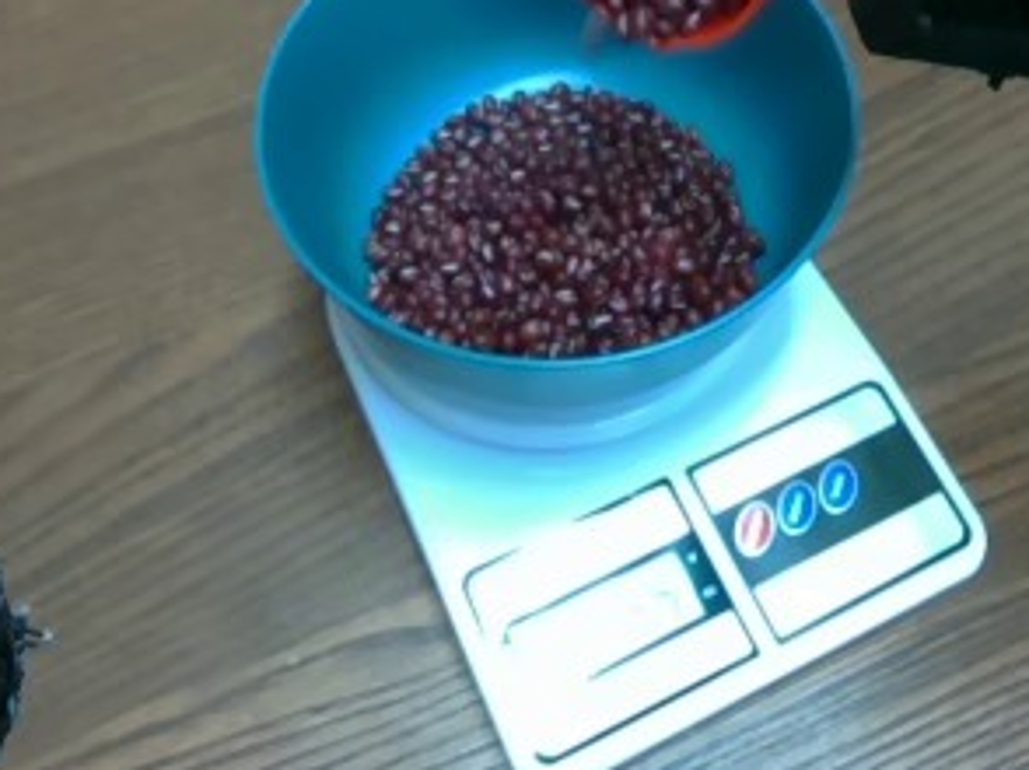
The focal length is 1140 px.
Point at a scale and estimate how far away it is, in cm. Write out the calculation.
Position in the image: (726, 519)
Opposite edges: (429, 556), (880, 363)
Size in pixels = sqrt((880 - 429)**2 + (556 - 363)**2) = 491 px
Real size ~ 15.0 cm
Distance = focal length * real size / size in pixels = 1140 * 15.0 / 491 = 34.8 cm
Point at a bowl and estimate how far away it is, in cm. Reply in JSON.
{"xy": [446, 15], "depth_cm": 37.5}
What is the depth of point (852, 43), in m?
0.462
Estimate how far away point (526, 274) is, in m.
0.343
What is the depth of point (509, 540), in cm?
32.9
